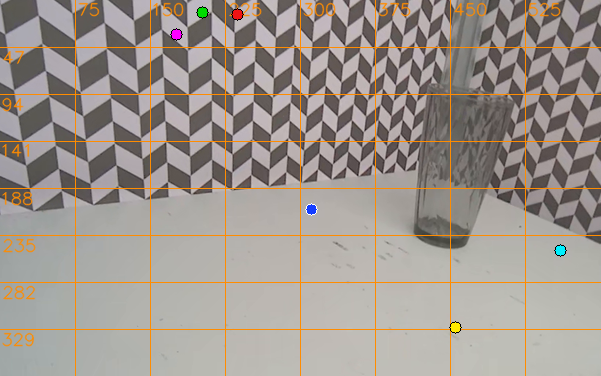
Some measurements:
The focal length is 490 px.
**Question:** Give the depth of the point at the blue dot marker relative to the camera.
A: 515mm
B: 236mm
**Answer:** A

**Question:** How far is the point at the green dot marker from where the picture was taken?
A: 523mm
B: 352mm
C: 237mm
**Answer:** A

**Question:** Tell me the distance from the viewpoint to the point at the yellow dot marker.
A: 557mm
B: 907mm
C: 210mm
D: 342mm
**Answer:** D

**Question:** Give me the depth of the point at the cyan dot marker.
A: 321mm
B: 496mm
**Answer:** B

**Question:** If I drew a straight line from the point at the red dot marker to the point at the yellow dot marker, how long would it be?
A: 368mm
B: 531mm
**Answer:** A

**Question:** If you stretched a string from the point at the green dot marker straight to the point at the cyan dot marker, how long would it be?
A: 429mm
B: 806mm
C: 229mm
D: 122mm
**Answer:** A

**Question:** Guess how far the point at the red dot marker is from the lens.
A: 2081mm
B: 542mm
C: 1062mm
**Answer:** B

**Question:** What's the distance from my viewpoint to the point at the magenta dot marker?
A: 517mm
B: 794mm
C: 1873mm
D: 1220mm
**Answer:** A

